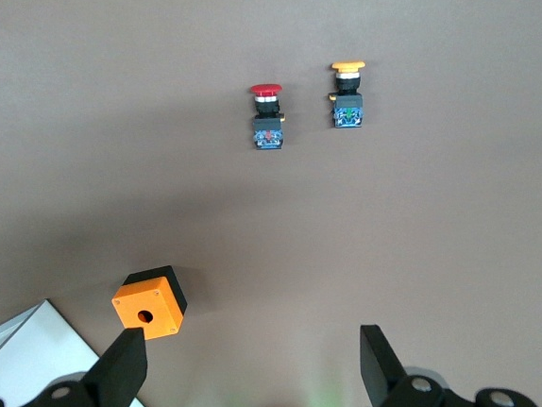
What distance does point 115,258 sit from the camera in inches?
21.60

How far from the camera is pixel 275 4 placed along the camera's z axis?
0.424m

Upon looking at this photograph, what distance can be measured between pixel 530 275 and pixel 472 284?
3.44 inches

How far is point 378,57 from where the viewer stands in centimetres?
44.3

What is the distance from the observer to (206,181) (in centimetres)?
50.4

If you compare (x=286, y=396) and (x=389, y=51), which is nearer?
(x=389, y=51)

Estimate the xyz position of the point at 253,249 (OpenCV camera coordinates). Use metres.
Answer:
(-0.026, 0.068, 0.540)

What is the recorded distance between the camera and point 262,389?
2.094 feet

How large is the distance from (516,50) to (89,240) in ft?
2.053

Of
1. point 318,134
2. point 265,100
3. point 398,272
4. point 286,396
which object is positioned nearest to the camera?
point 265,100

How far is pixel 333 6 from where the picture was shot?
424 millimetres

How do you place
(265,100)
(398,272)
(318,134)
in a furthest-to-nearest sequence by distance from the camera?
(398,272) > (318,134) > (265,100)

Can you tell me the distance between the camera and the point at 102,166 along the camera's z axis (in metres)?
0.498

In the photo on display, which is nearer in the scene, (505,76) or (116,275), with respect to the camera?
(505,76)

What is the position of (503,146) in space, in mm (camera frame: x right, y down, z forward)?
(311, -76, 479)

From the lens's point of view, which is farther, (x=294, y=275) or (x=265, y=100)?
(x=294, y=275)

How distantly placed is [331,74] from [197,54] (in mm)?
167

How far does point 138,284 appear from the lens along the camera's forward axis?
52.1cm

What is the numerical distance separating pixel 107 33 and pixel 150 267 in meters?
0.324

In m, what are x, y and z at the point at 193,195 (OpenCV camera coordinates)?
(-0.108, -0.012, 0.511)

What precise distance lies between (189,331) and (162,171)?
270 millimetres

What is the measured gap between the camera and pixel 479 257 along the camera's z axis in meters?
0.539

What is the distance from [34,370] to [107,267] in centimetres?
15.9
